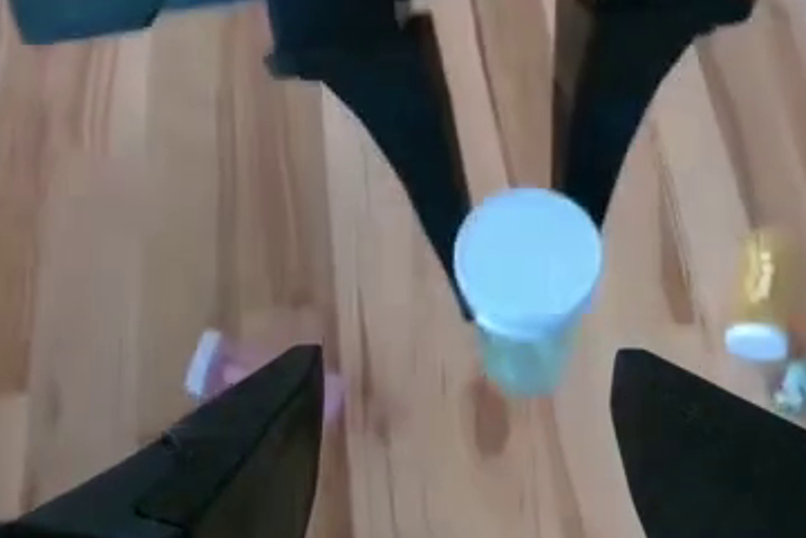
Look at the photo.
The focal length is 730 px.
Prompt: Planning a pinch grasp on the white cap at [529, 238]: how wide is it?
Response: Approximately 2.5 cm.

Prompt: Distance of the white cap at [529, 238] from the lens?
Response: Approximately 12.5 cm.

